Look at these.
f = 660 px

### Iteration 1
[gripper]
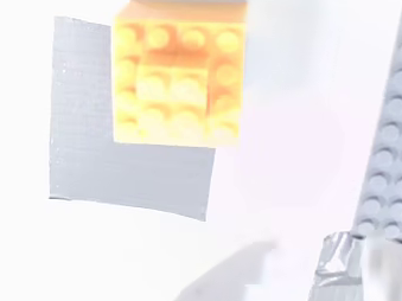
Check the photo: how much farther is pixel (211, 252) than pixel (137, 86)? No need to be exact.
52 mm
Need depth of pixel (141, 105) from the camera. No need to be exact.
152 mm
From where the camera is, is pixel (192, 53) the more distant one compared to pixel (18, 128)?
no

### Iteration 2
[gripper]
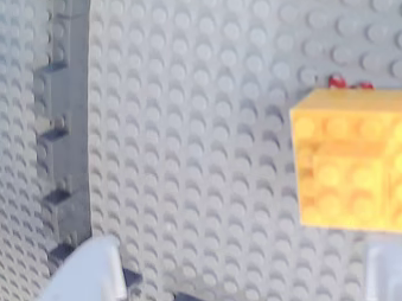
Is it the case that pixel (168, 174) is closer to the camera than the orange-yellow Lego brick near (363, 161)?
no
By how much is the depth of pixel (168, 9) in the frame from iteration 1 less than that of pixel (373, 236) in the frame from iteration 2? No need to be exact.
26 mm
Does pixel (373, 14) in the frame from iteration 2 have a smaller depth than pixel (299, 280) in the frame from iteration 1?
yes
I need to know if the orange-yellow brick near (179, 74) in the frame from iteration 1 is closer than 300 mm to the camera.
yes
